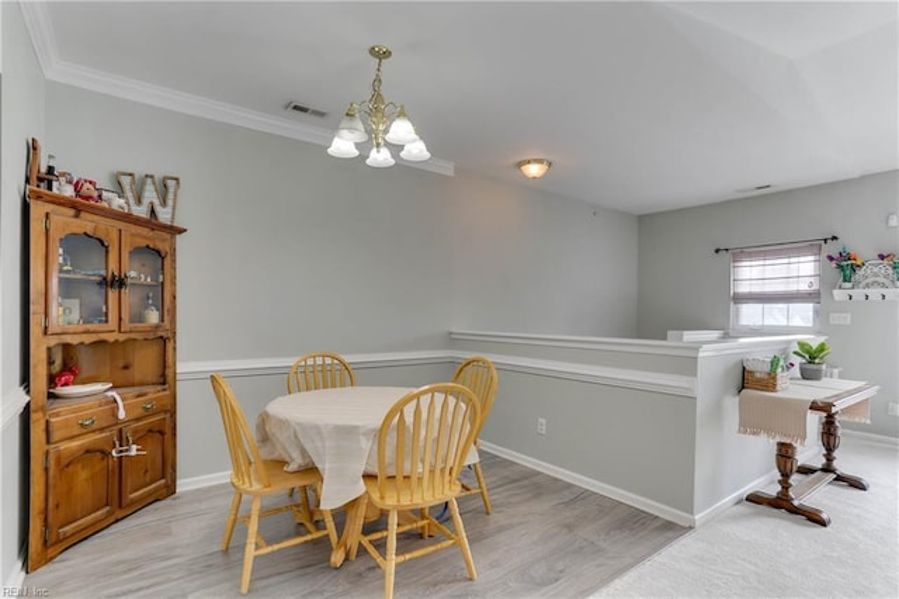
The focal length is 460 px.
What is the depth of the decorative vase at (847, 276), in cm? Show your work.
Edges: (847, 261), (847, 288)
Real size ≈ 27.9 cm
Size in the image = 288 − 261 = 27 px
Distance from the camera = focal length × real size / size in the image = 460 × 27.9 / 27 = 475.3 cm
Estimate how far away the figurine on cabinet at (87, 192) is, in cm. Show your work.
Edges: (74, 190), (100, 190)
Real size ≈ 14.0 cm
Size in the image = 100 − 74 = 26 px
Distance from the camera = focal length × real size / size in the image = 460 × 14.0 / 26 = 247.7 cm
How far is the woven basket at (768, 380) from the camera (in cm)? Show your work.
Edges: (742, 378), (788, 382)
Real size ≈ 28.4 cm
Size in the image = √((788 − 742)² + (382 − 378)²) = 46 px
Distance from the camera = focal length × real size / size in the image = 460 × 28.4 / 46 = 284.0 cm
